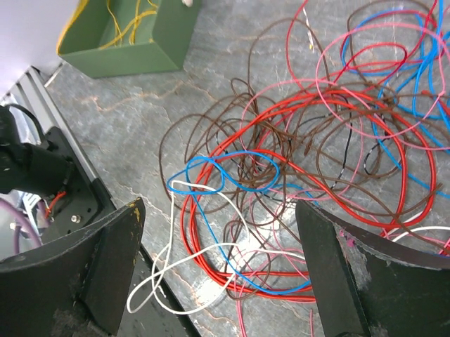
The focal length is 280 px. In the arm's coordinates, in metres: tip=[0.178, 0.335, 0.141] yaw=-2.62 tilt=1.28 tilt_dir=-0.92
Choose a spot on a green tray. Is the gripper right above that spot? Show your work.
Green tray: pixel (159, 47)
Spot straight below the gripper: (275, 237)
Error right in the image ≈ -0.110 m
Error up in the image ≈ 0.228 m
Image right, in the arm's axes = (cos(yaw), sin(yaw)) = (cos(-2.62), sin(-2.62)) = (-0.867, -0.498)
Image up, in the arm's axes = (-sin(yaw), cos(yaw)) = (0.498, -0.867)
Move = error right * image right + error up * image up = -0.110 * (-0.867, -0.498) + 0.228 * (0.498, -0.867) = (0.209, -0.143) m
Goal = tip + move = (0.178, 0.335) + (0.209, -0.143) = (0.387, 0.192) m
Distance to move = sqrt(0.209^2 + (-0.143)^2) = 0.253 m
Lined up (within 0.02 m)? 0.253 >= 0.02, so no
